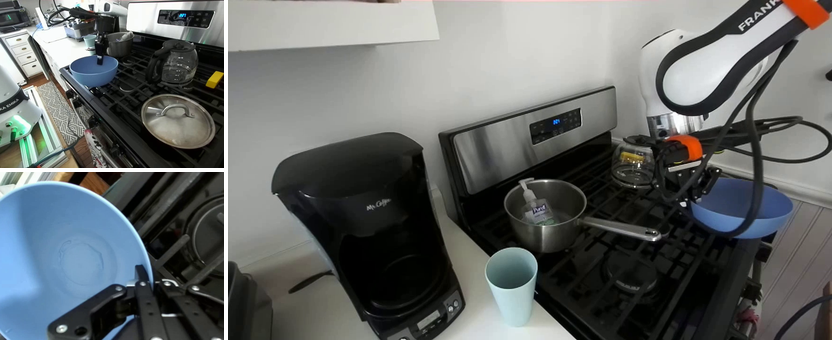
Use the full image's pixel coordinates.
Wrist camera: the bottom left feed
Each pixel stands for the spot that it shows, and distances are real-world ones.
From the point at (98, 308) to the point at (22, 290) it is 137 mm.
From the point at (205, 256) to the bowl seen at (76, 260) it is 196 mm.
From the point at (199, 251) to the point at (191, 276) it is 43 mm.
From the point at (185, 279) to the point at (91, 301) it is 220 mm.
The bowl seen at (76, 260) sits 206 mm from the camera.
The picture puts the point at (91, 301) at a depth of 106 mm.
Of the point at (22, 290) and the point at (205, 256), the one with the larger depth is the point at (205, 256).
